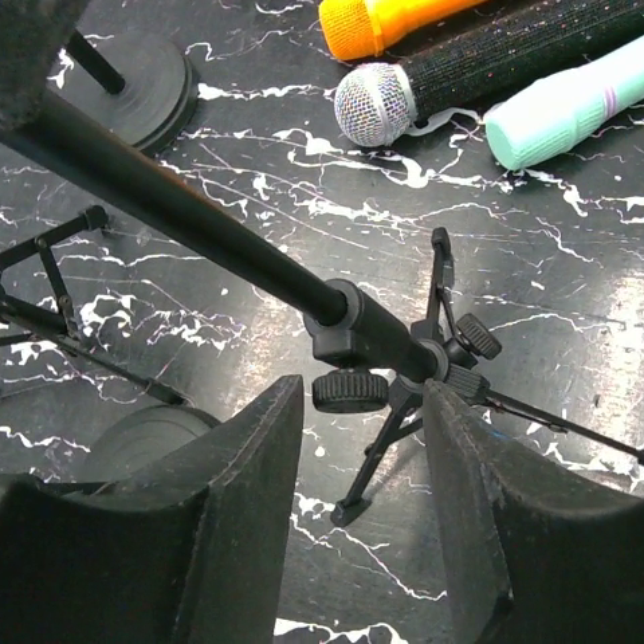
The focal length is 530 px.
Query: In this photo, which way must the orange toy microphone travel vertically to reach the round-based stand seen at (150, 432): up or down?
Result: Down.
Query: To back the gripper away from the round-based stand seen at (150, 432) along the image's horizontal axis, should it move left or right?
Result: Right.
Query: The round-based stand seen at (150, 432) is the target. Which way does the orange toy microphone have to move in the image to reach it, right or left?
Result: Left.
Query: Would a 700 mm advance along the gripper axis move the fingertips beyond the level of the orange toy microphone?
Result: Yes.
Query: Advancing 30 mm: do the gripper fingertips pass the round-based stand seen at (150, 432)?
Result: No.
